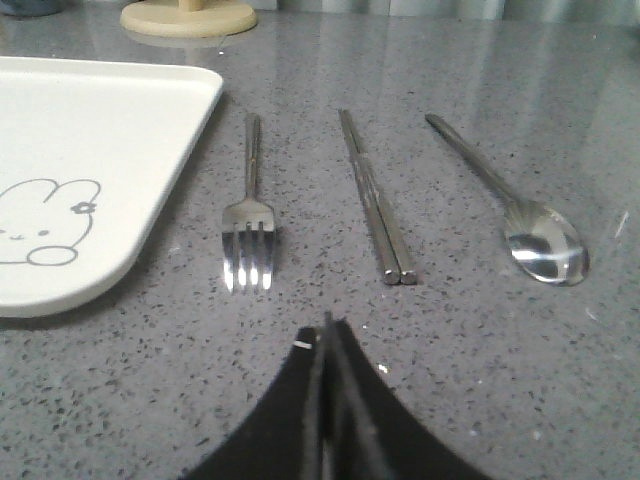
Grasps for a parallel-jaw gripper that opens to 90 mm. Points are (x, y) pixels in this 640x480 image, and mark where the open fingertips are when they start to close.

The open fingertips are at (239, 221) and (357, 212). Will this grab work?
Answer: No

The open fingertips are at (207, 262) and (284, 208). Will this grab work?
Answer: No

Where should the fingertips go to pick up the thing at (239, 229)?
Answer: [[198, 234], [299, 229]]

